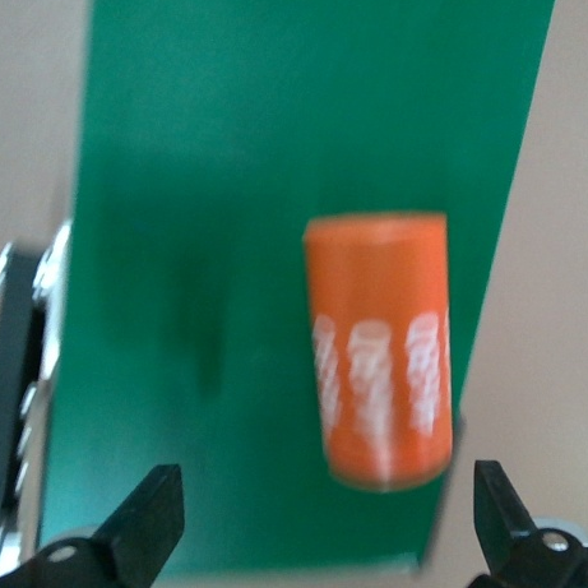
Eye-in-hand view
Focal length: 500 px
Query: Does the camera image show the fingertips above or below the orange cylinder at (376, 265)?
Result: below
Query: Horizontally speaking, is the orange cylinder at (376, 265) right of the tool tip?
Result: yes
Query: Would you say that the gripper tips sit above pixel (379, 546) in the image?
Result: yes
